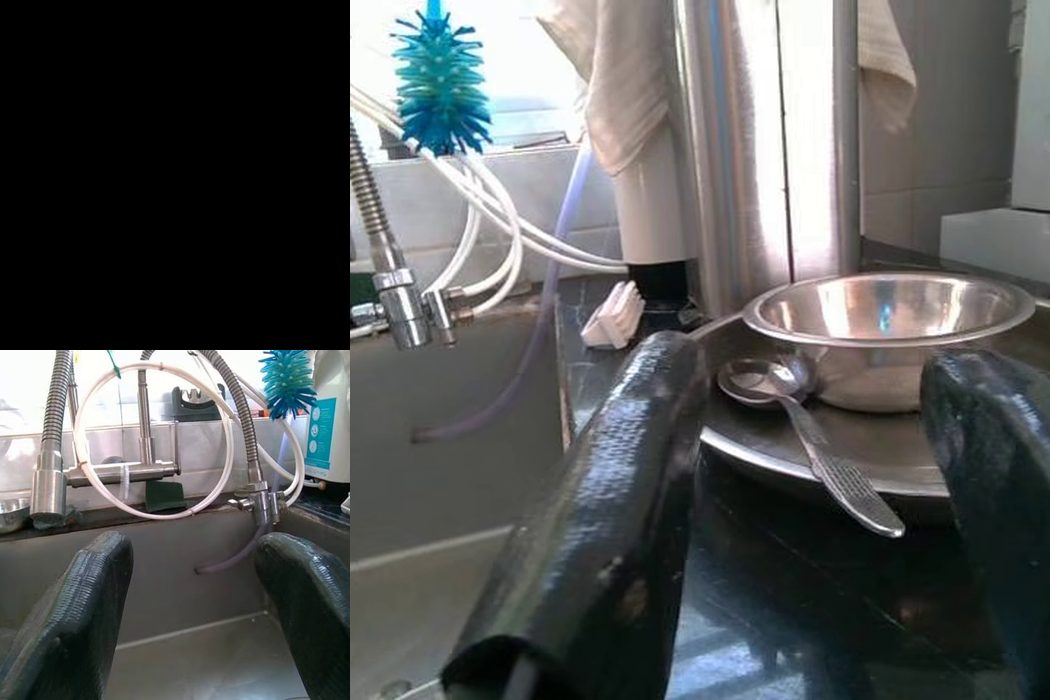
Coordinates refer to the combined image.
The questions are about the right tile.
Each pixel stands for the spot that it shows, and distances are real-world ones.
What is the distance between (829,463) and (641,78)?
34.6 centimetres

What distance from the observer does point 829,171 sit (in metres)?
0.344

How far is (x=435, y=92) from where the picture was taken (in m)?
0.385

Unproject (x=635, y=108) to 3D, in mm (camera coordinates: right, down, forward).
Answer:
(-46, -173, 419)

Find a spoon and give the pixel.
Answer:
(811, 436)

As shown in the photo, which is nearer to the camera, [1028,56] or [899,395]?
[899,395]

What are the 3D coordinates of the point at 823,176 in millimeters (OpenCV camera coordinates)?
(74, -104, 344)

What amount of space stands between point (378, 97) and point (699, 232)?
24.3 centimetres

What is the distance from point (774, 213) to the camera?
0.348 m

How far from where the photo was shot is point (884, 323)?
297mm

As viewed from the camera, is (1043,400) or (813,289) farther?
(813,289)

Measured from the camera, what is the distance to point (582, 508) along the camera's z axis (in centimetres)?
5.9

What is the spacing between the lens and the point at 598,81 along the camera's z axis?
1.355ft

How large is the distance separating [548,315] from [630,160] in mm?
160

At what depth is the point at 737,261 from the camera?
35.7cm

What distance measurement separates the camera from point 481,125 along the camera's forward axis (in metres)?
0.395

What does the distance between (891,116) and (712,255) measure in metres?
0.233

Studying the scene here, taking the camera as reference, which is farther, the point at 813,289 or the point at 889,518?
the point at 813,289
